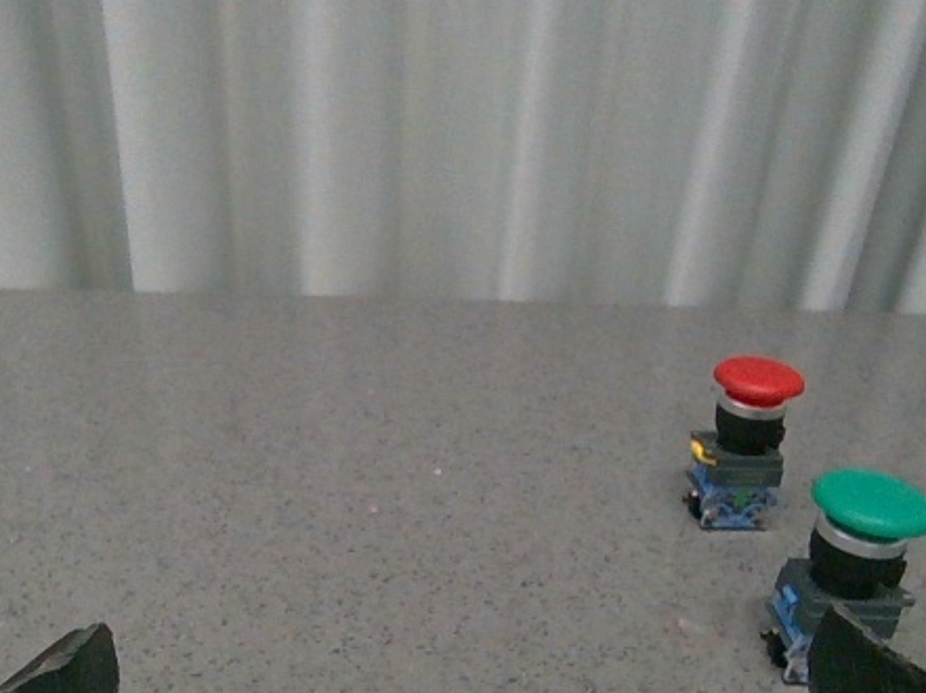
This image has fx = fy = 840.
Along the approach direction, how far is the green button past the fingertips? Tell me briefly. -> Still 0.152 m.
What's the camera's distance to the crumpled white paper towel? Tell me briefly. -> I don't see any crumpled white paper towel in this image.
